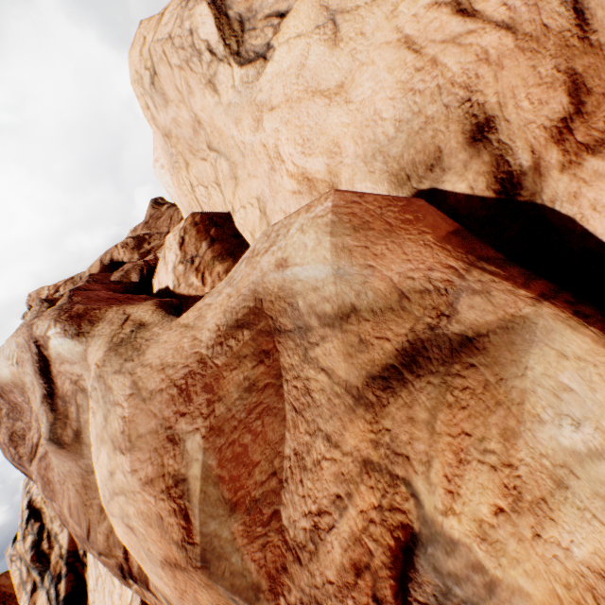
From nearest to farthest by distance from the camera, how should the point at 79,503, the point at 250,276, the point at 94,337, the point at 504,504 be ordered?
the point at 504,504, the point at 250,276, the point at 94,337, the point at 79,503

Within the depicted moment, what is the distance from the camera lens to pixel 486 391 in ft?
10.8

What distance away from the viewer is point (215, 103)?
8.21 metres

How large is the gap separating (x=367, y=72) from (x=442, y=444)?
5840 millimetres

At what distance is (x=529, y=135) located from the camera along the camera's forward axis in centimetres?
381

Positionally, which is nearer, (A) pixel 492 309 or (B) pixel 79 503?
(A) pixel 492 309

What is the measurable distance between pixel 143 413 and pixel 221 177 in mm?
6664

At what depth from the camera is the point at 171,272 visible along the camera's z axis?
8.63 metres

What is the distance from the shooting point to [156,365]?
444 cm

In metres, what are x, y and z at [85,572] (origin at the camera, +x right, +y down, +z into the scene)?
(-8.19, 10.19, 11.42)

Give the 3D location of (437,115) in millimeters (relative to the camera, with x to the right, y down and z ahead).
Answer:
(1966, -2724, 4414)

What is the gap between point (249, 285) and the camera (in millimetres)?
4172

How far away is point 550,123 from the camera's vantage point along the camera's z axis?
3.73 m

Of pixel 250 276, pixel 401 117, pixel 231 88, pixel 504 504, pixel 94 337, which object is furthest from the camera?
pixel 231 88

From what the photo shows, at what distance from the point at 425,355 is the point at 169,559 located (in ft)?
13.9

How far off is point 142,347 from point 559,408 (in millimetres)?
5488

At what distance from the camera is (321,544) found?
3514 mm

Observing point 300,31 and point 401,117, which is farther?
point 300,31

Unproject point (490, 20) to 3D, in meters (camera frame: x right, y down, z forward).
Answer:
(2.57, -3.87, 4.15)

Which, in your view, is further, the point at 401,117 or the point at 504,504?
the point at 401,117

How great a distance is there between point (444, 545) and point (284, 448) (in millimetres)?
2018

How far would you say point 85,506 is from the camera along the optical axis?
6645 mm

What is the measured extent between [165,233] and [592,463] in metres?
34.2
